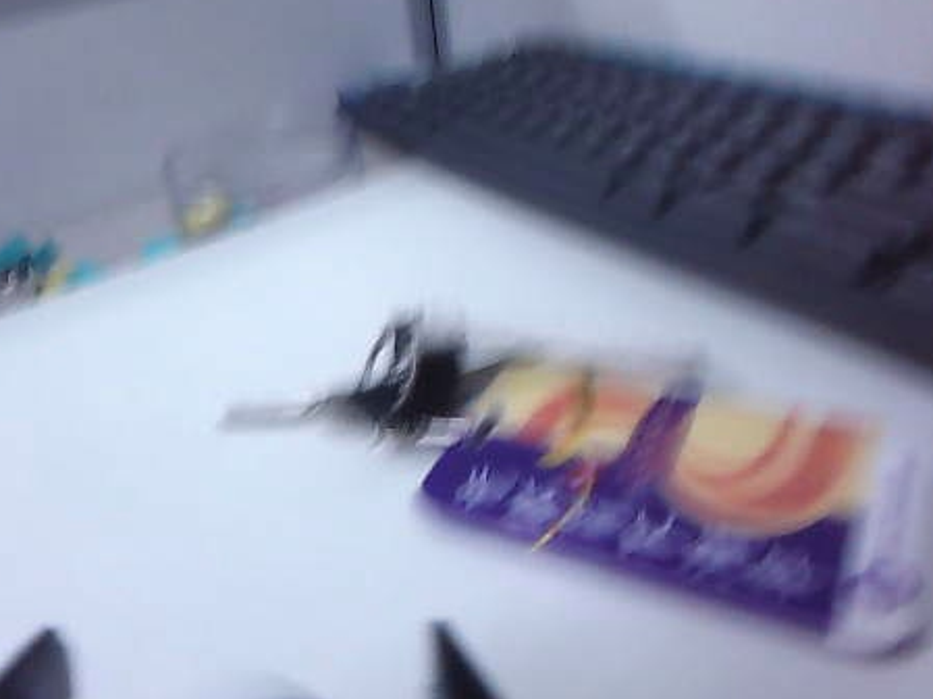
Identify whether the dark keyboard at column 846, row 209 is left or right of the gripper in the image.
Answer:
right
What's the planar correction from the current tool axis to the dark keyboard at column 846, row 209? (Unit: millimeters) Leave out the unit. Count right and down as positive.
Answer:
[162, 58]
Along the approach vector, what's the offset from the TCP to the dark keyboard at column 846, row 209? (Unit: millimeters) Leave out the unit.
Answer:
204
